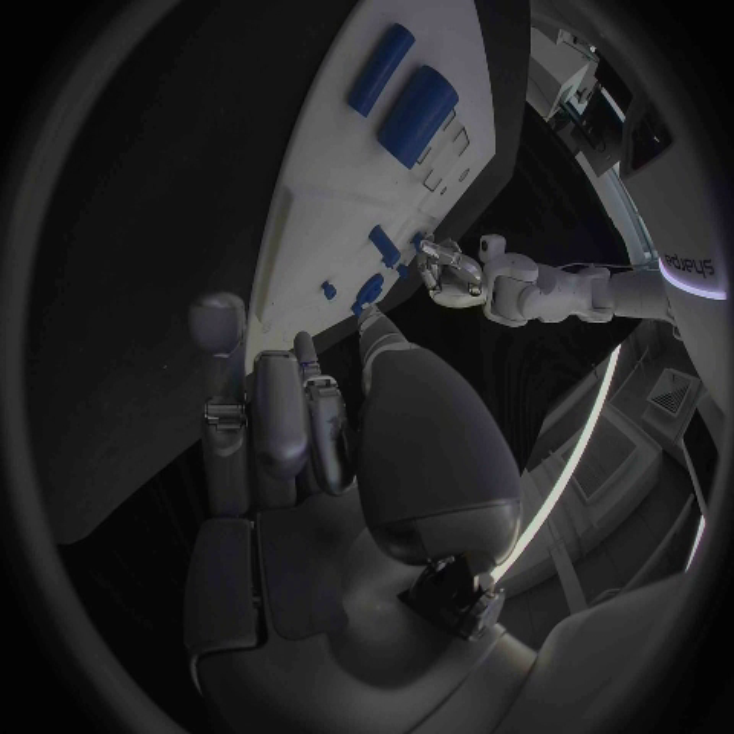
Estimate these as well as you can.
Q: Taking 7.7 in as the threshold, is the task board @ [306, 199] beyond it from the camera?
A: Nope.
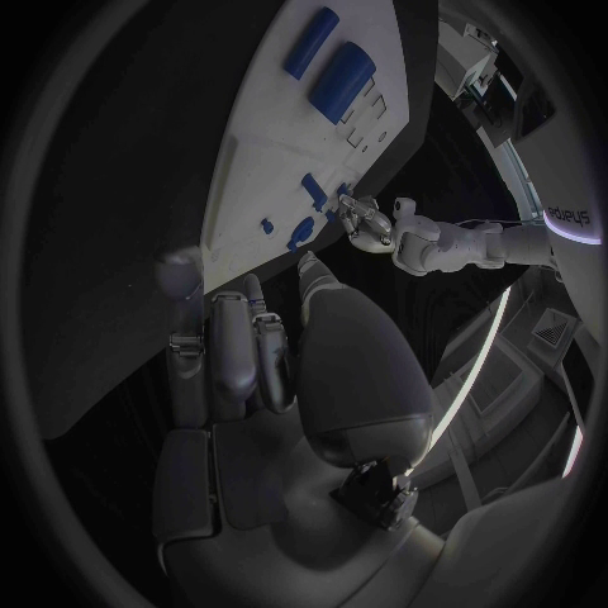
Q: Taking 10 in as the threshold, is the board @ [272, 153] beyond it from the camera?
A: Nope.
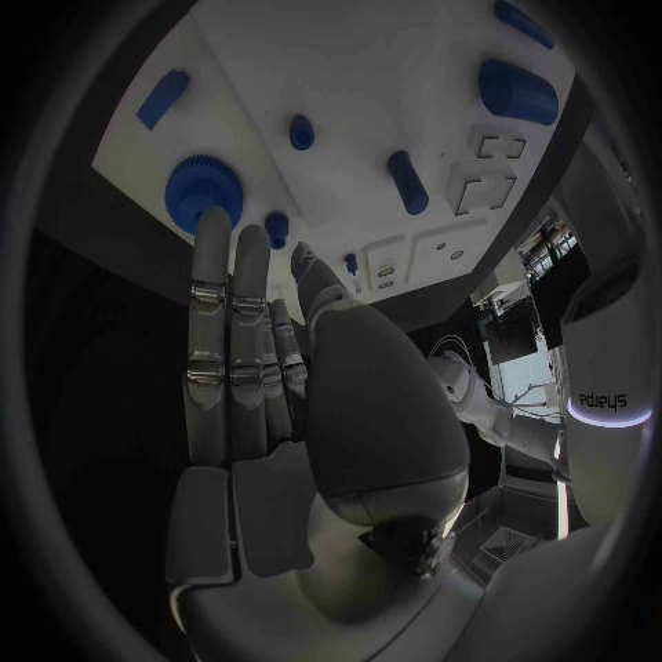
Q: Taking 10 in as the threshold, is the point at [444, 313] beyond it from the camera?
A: Yep.
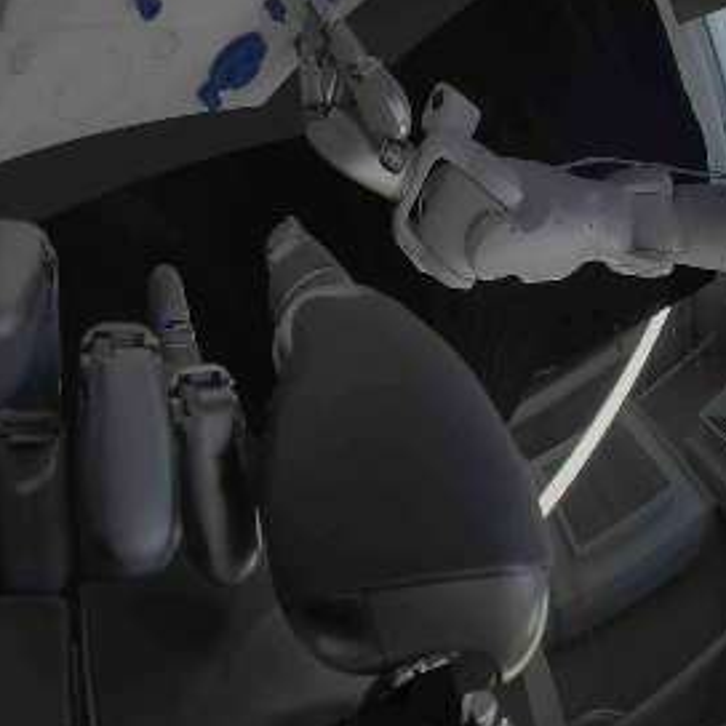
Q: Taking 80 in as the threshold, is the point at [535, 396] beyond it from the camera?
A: Yep.
